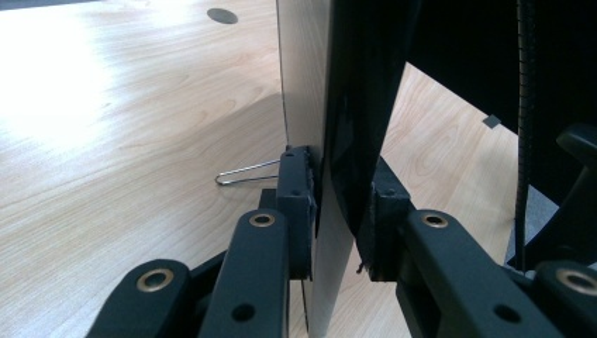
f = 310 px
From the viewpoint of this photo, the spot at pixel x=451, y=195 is 15.0 inches away.
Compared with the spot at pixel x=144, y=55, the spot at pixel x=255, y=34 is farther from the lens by 4.5 inches.
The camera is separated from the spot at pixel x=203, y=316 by 2.5 inches.
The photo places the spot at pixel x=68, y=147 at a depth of 10.4 inches.
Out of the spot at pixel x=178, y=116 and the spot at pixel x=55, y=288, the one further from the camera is the spot at pixel x=178, y=116.
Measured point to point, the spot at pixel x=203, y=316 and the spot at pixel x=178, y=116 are 11.6 inches apart.
